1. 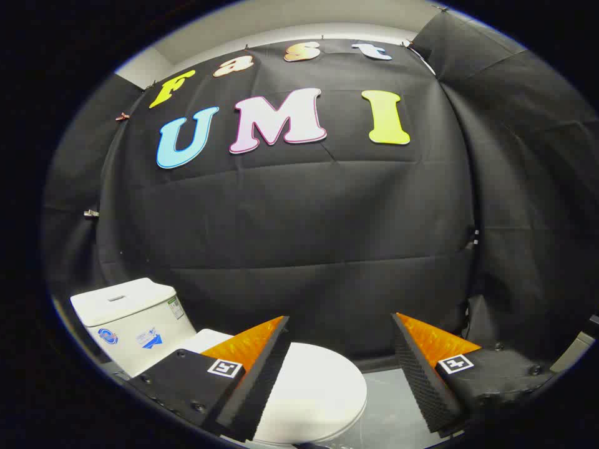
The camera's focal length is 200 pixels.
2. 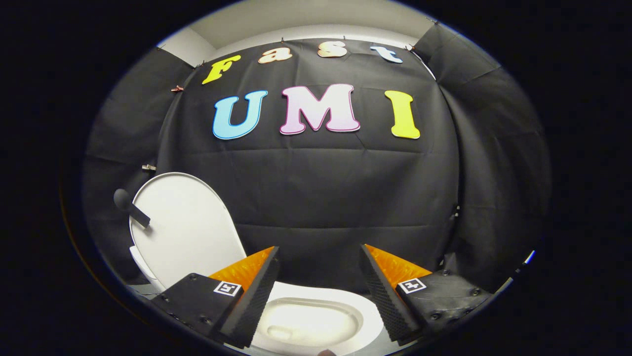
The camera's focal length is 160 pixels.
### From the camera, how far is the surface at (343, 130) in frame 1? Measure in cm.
around 62.5 cm

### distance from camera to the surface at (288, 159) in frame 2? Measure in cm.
around 69.1 cm

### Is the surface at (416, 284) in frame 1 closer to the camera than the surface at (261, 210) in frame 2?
yes

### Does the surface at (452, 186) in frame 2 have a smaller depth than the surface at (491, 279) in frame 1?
no

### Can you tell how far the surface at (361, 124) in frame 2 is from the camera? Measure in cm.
around 64.9 cm

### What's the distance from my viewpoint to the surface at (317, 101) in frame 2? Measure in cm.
around 65.0 cm

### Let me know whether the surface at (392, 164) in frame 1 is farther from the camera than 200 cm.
no

